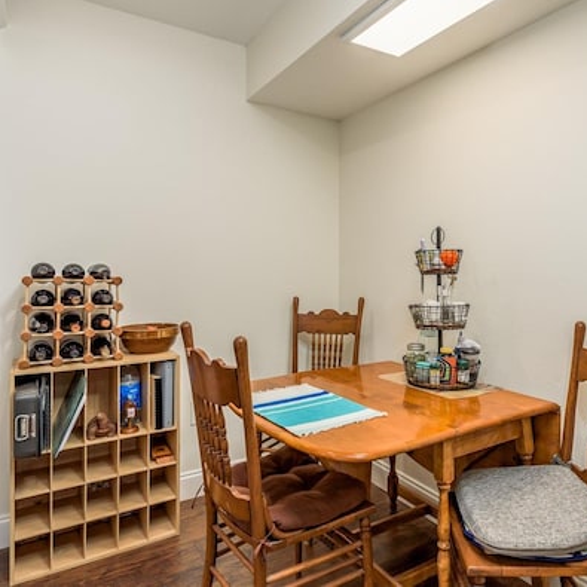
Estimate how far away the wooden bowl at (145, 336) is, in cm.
227.9
